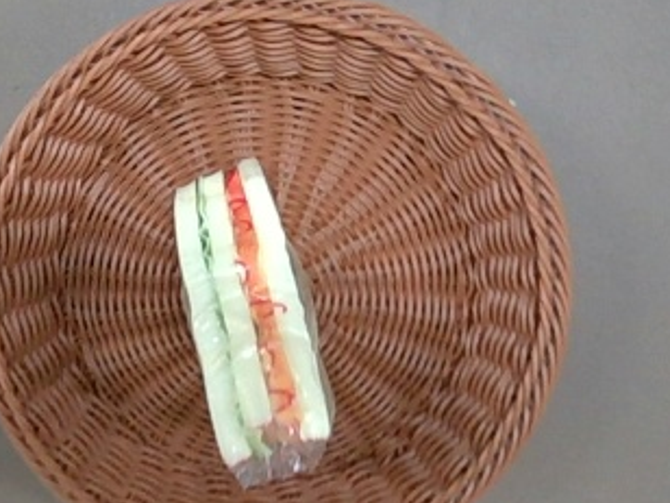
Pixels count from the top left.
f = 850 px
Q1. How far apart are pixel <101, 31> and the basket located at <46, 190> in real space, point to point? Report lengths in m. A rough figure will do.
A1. 0.09 meters

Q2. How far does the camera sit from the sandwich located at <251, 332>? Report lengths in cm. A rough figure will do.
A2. 36 centimeters

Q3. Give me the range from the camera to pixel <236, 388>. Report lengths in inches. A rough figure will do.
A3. 14 inches

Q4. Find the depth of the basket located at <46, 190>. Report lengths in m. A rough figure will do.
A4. 0.41 meters

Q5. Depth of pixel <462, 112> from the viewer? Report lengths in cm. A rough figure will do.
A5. 41 centimeters

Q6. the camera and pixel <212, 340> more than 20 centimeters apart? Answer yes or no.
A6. yes

